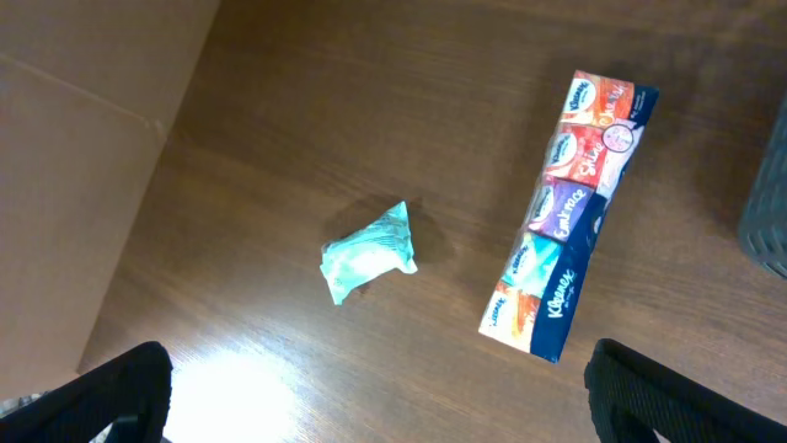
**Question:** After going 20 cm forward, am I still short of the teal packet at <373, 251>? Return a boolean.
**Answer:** True

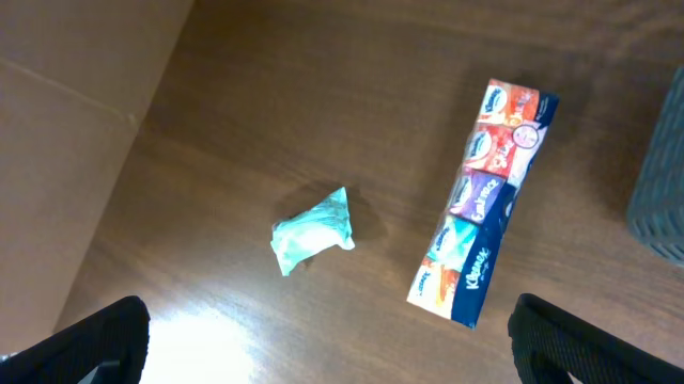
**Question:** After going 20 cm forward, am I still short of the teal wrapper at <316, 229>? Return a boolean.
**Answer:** True

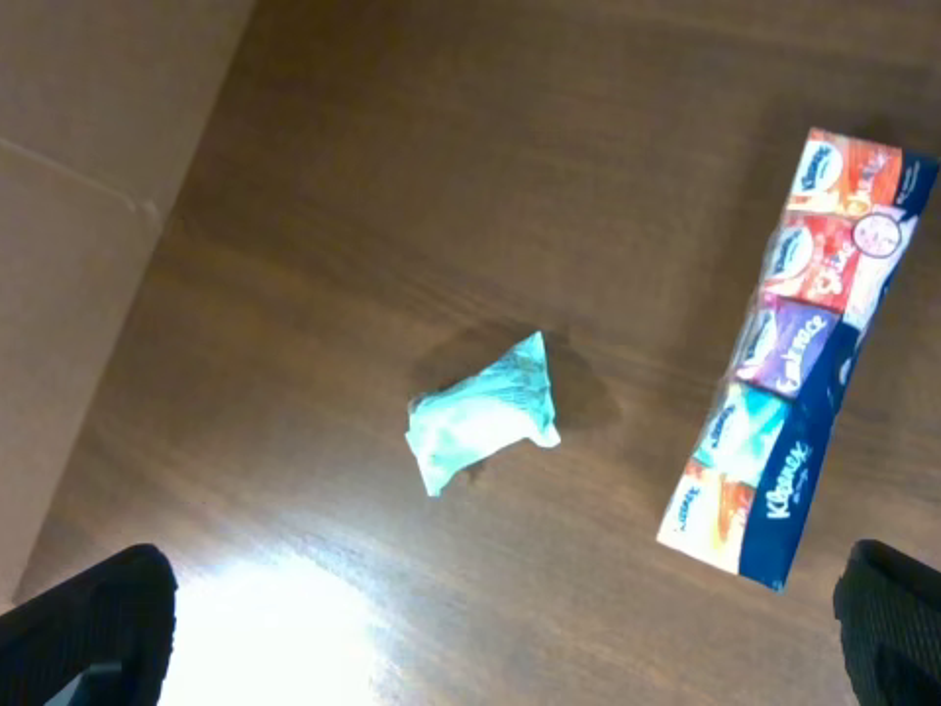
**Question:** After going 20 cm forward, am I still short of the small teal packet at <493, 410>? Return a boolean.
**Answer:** True

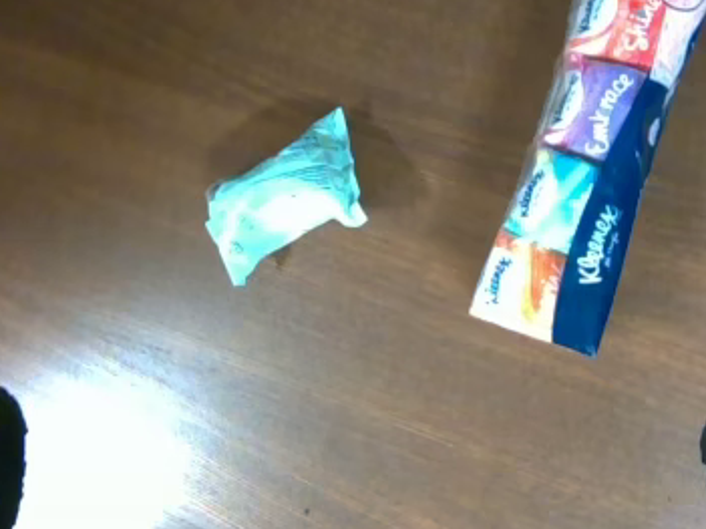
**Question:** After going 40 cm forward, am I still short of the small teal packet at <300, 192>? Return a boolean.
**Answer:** False

